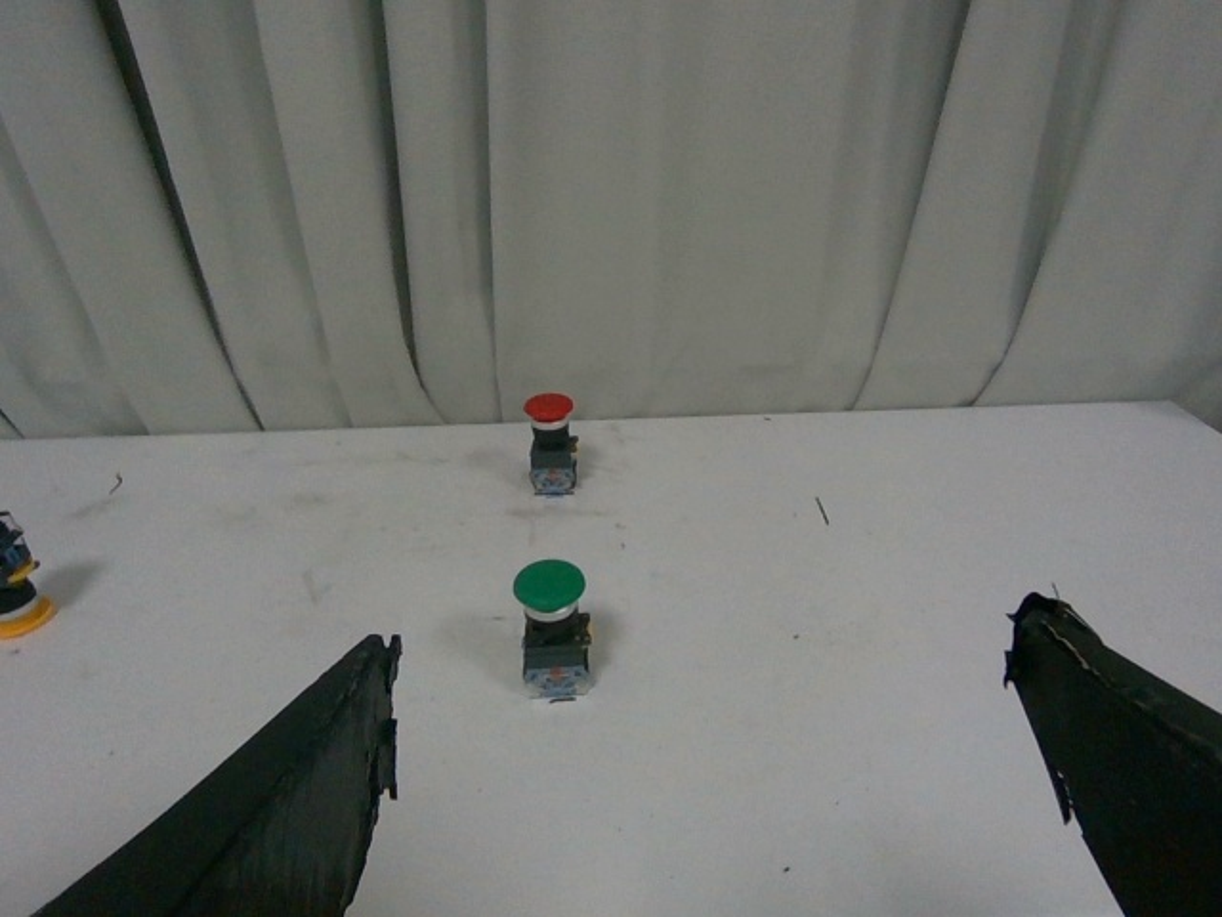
How much is the width of the green button located at <548, 587>? (Unit: millimeters) Roughly is fine.
Roughly 37 millimeters.
Let me know the depth of the red button located at <548, 409>. (Unit: millimeters) Roughly is fine.
Roughly 582 millimeters.
